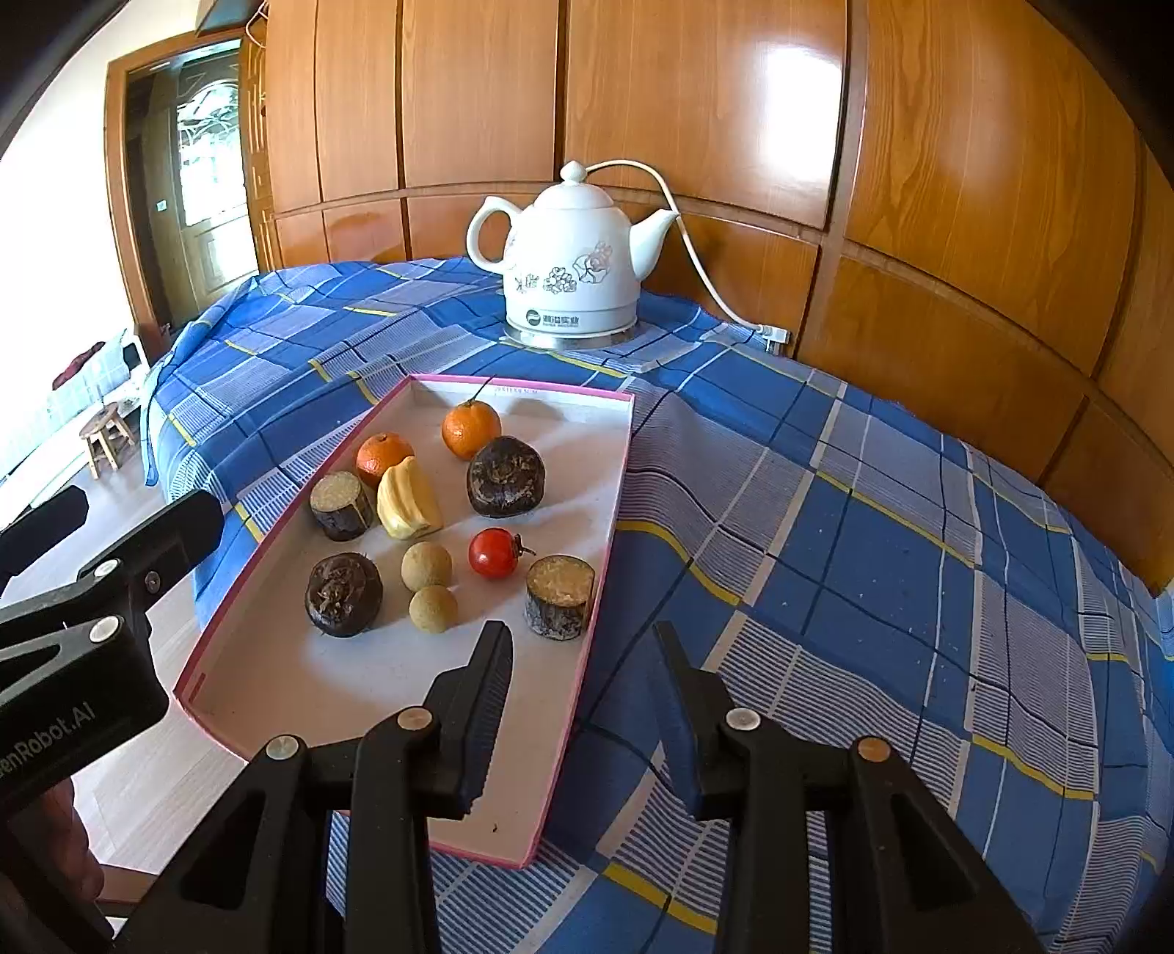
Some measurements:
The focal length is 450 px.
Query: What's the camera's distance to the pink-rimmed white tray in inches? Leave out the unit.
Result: 7.2
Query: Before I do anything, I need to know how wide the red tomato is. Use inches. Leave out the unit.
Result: 1.1
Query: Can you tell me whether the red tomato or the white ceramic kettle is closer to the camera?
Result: red tomato
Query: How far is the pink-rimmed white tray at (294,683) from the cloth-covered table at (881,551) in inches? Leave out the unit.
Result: 14.7
